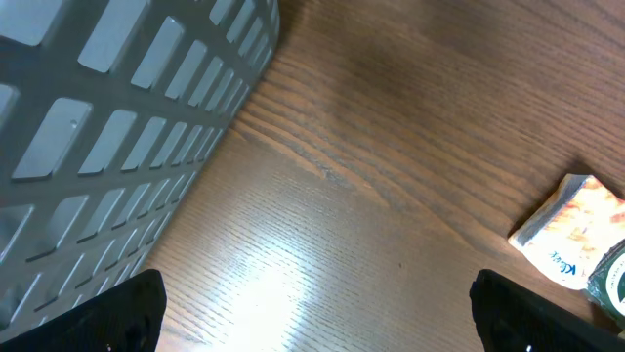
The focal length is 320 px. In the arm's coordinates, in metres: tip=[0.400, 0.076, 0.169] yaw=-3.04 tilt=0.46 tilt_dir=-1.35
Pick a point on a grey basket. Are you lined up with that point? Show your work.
Grey basket: pixel (131, 72)
Where the gripper would land: (325, 215)
Offset right in the picture ≈ -0.059 m
Offset up in the picture ≈ 0.067 m
Picture right, in the arm's axes = (cos(yaw), sin(yaw)) = (cos(-3.04), sin(-3.04)) = (-0.995, -0.101)
Picture up, in the arm's axes = (-sin(yaw), cos(yaw)) = (0.101, -0.995)
Move = offset right × picture right + offset up × picture up = -0.059 × (-0.995, -0.101) + 0.067 × (0.101, -0.995) = (0.065, -0.061) m
Goal = tip + move = (0.400, 0.076) + (0.065, -0.061) = (0.465, 0.015) m
Length of the move = √(0.065² + (-0.061)²) = 0.089 m
Lined up (within 0.02 m)? 0.089 ≥ 0.02, so no
